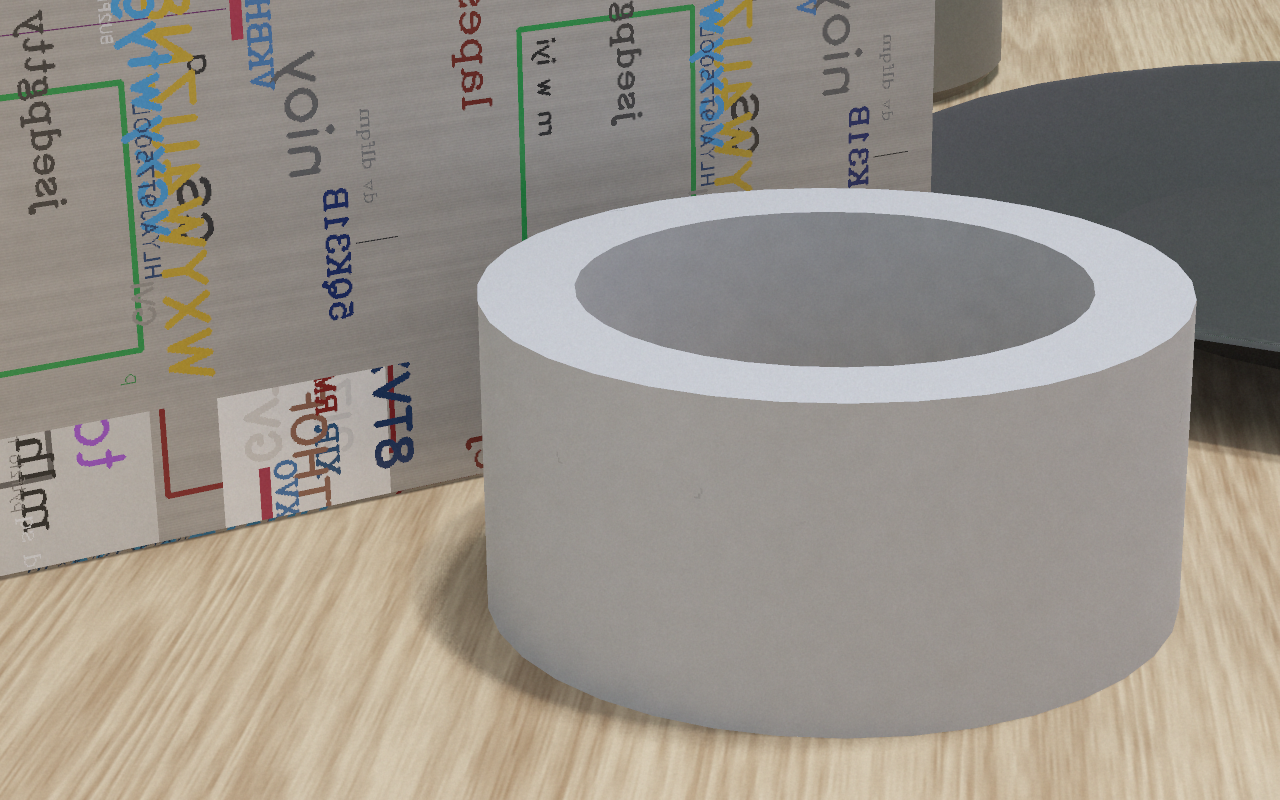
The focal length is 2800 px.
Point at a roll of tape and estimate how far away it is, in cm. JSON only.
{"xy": [835, 479], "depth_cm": 36.5}
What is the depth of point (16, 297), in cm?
41.9
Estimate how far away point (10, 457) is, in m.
0.426
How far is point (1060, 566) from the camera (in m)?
0.378
